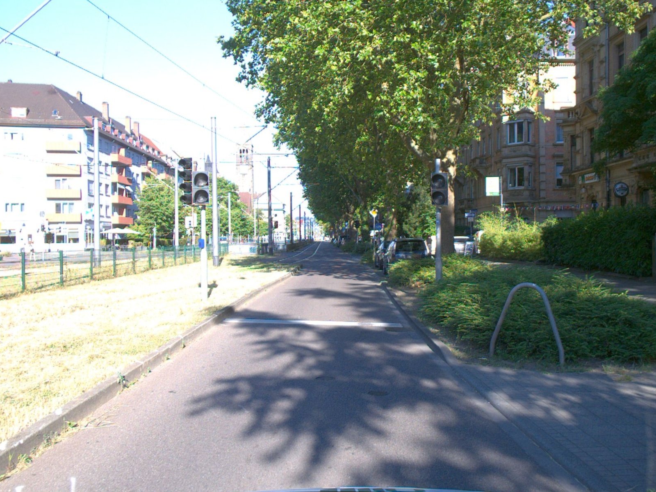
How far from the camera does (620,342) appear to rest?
8412 mm

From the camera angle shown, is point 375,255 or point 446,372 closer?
point 446,372

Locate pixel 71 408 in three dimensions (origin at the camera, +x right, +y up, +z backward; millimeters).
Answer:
(-2086, -1256, -5412)

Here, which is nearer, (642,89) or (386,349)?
(386,349)

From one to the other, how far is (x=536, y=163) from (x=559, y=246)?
97.4 ft

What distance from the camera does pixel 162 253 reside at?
33.6 meters

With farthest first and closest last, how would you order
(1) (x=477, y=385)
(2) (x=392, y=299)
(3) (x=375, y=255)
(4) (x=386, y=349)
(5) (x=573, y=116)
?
(5) (x=573, y=116) → (3) (x=375, y=255) → (2) (x=392, y=299) → (4) (x=386, y=349) → (1) (x=477, y=385)

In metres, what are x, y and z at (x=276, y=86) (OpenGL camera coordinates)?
(-1.66, 4.86, -21.14)

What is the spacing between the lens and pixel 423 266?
1990 cm

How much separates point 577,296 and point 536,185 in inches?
1908

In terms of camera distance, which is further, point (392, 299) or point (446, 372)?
point (392, 299)

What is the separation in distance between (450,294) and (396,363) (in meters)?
3.98

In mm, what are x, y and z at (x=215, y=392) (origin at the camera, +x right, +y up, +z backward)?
(-1119, -1383, -6578)

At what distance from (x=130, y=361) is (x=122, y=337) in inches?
87.1

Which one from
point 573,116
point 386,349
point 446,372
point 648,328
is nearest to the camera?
point 446,372

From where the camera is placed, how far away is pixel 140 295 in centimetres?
1634

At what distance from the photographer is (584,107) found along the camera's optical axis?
127 feet

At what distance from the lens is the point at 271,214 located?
5488cm

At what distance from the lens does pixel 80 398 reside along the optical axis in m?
5.73

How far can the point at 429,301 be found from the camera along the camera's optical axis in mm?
12536

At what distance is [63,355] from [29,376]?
1161 millimetres

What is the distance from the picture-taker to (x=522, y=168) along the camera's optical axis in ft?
202

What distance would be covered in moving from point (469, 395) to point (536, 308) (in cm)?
298
